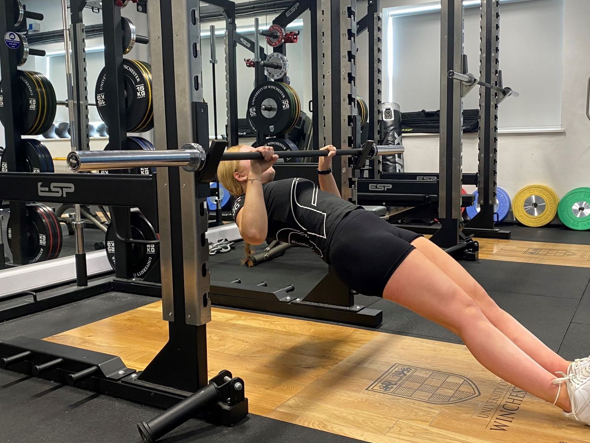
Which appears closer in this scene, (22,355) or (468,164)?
(22,355)

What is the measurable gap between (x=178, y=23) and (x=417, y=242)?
104cm

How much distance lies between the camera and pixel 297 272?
13.4 ft

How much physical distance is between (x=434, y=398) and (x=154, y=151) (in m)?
1.23

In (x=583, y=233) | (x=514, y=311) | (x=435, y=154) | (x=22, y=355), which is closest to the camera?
(x=22, y=355)

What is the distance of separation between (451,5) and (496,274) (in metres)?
2.01

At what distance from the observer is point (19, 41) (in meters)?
3.18

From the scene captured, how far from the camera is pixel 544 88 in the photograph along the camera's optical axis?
6.40 m

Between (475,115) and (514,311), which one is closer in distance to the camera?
(514,311)

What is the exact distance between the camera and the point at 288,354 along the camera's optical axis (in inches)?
96.3

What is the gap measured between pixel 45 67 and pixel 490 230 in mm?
6583

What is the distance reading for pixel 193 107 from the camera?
180cm

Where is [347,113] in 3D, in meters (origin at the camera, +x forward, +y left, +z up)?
(2.97, -0.27, 0.55)

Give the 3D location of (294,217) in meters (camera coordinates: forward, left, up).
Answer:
(2.07, 0.00, 0.01)

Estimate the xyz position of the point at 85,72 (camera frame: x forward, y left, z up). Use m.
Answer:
(3.80, 1.34, 0.96)

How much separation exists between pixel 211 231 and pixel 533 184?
11.8 ft

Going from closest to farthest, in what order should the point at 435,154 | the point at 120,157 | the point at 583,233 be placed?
the point at 120,157
the point at 583,233
the point at 435,154

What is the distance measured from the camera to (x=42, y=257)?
403 centimetres

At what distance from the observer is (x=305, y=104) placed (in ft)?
27.5

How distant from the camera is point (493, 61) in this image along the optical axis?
17.6 feet

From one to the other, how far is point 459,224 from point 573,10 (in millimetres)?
3179

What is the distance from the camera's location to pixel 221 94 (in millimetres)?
9005
